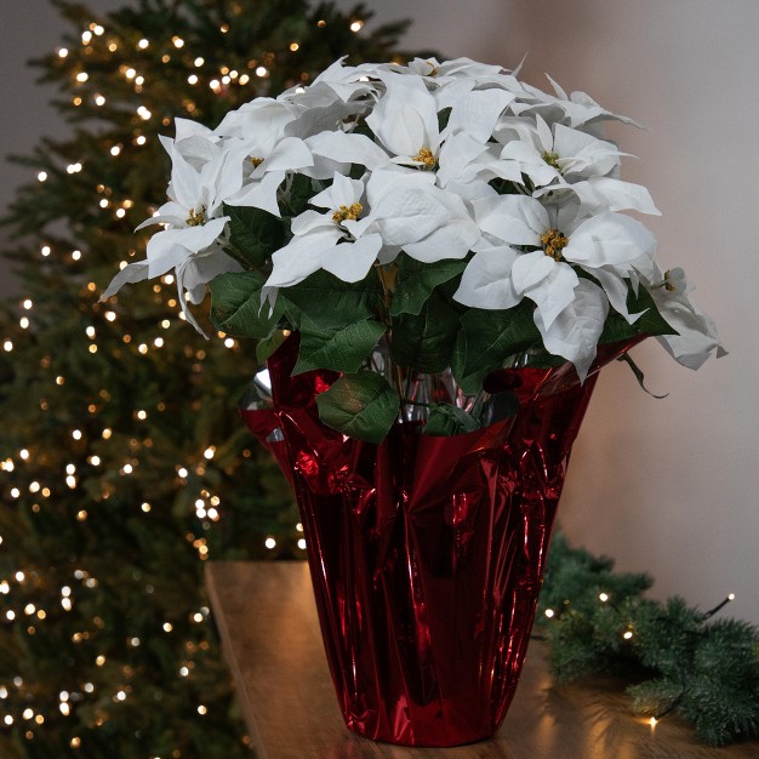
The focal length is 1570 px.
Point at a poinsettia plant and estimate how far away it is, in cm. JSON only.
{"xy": [418, 233], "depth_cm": 99.5}
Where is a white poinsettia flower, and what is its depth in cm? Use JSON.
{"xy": [557, 254], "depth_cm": 100.8}
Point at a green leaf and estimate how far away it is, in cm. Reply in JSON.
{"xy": [331, 300], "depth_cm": 102.9}
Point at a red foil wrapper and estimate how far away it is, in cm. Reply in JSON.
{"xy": [428, 547], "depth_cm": 111.8}
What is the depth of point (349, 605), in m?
1.161
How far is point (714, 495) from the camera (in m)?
1.643
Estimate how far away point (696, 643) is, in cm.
132.2
